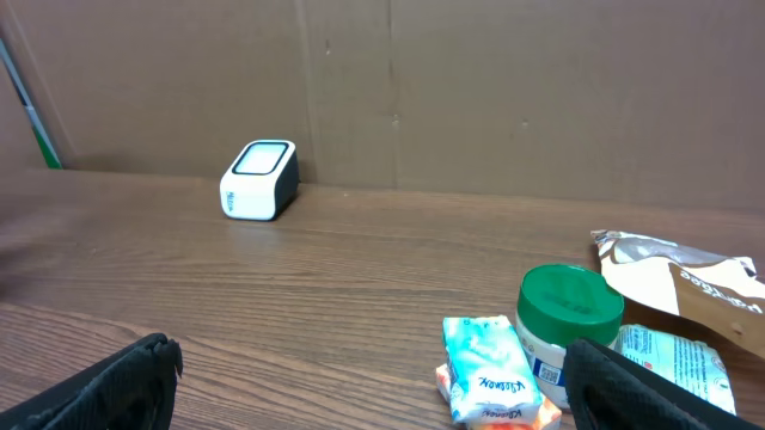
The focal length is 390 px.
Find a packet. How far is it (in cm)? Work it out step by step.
Position in the image: (495, 389)
Edges: (450, 372), (528, 369)
Size in pixels = sqrt((528 - 450)**2 + (372 - 369)**2) = 78 px
Actual size ~ 5.1 cm
Depth = focal length * actual size / size in pixels = 390 * 5.1 / 78 = 25.5 cm
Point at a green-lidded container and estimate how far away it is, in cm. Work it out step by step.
Position in the image: (569, 303)
Edges: (518, 305), (623, 305)
Size in pixels = 623 - 518 = 105 px
Actual size ~ 6.7 cm
Depth = focal length * actual size / size in pixels = 390 * 6.7 / 105 = 24.9 cm
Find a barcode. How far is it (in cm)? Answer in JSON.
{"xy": [548, 372], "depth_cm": 26.2}
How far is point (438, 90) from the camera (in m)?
0.570
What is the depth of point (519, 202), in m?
0.587
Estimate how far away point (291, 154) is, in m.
0.602
